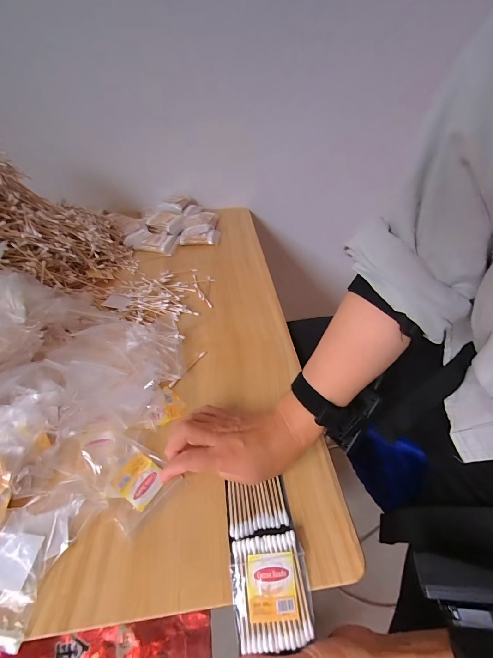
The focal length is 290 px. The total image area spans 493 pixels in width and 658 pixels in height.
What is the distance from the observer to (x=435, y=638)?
21.3 cm

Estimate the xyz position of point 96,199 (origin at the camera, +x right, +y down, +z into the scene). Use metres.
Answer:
(-0.359, -0.311, 0.692)

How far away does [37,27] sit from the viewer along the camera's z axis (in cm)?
27.5

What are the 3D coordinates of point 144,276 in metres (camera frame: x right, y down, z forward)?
(-0.201, -0.103, 0.568)

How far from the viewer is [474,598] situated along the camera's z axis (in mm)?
216

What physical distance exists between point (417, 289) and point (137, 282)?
1.547 ft

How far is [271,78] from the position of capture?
1.236 feet

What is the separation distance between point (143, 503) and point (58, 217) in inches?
20.19

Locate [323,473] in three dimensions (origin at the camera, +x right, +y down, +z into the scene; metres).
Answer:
(0.083, 0.156, 0.310)

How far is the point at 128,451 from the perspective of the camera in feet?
1.022

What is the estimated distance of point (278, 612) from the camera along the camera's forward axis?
23.1 cm

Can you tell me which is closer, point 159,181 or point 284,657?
point 284,657

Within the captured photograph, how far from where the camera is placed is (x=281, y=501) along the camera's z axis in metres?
0.284

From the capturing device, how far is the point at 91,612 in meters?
0.228

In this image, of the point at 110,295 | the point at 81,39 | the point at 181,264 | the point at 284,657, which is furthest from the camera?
the point at 181,264

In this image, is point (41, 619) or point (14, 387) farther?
point (14, 387)

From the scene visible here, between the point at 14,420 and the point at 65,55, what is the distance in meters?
0.390

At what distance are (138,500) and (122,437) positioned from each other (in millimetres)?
66

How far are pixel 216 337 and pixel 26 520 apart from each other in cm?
29.5

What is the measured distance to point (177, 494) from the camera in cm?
29.0

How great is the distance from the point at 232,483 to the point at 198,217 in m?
0.588

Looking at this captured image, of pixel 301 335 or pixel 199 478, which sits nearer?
pixel 199 478

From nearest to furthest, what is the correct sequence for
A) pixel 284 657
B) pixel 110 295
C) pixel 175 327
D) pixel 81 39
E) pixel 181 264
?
pixel 284 657
pixel 81 39
pixel 175 327
pixel 110 295
pixel 181 264
